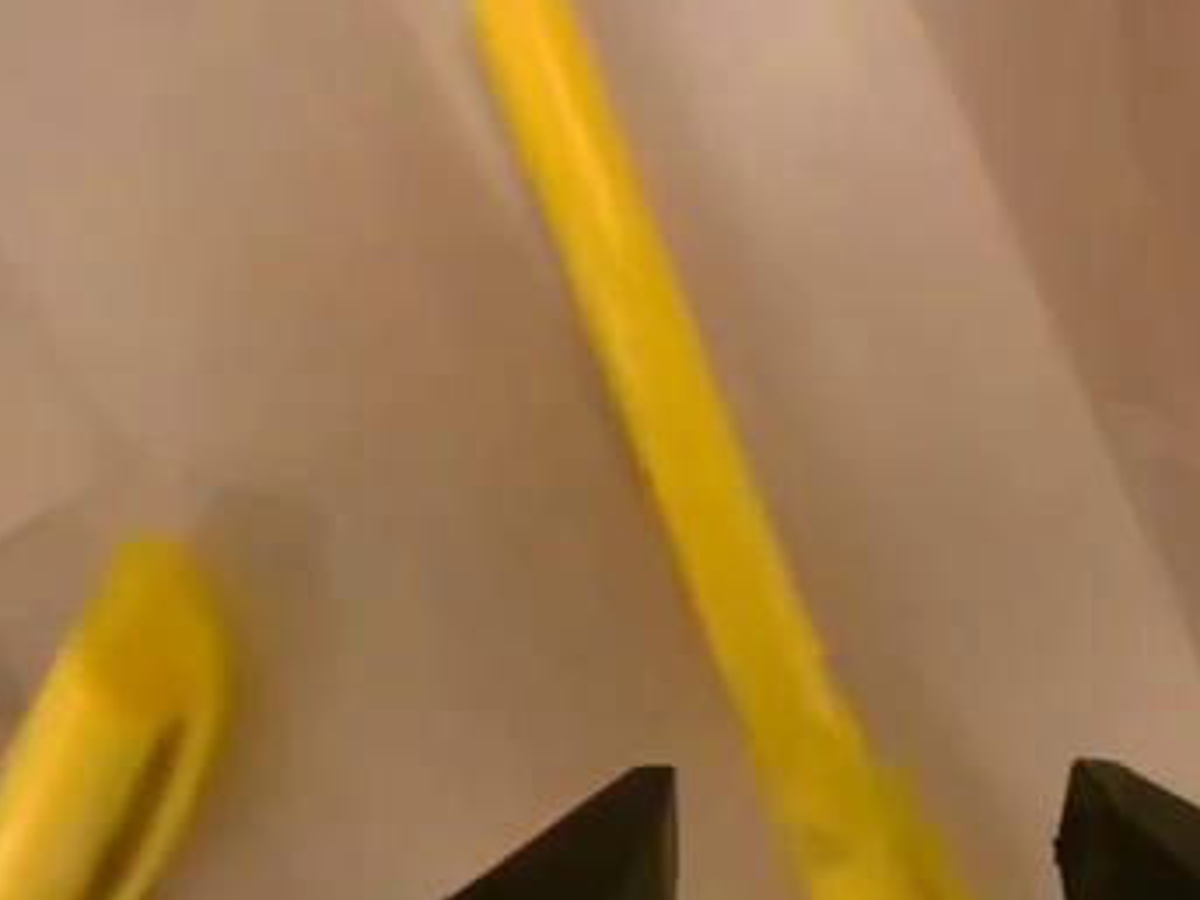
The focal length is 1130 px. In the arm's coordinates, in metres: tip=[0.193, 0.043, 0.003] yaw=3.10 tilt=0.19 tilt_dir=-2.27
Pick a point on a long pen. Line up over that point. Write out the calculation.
Long pen: pixel (729, 614)
Spot straight below the gripper: (865, 778)
Gap right in the picture ~ -0.015 m
Gap up in the picture ~ 0.016 m
Picture right, in the arm's axes = (cos(yaw), sin(yaw)) = (cos(3.10), sin(3.10)) = (-0.999, 0.042)
Picture up, in the arm's axes = (-sin(yaw), cos(yaw)) = (-0.042, -0.999)
Move = gap right * picture right + gap up * picture up = -0.015 * (-0.999, 0.042) + 0.016 * (-0.042, -0.999) = (0.014, -0.017) m
Goal = tip + move = (0.193, 0.043) + (0.014, -0.017) = (0.207, 0.026) m
Distance to move = sqrt(0.014**2 + (-0.017)**2) = 0.022 m
Lined up to begin with (within 0.02 m)? 0.022 >= 0.02, so no
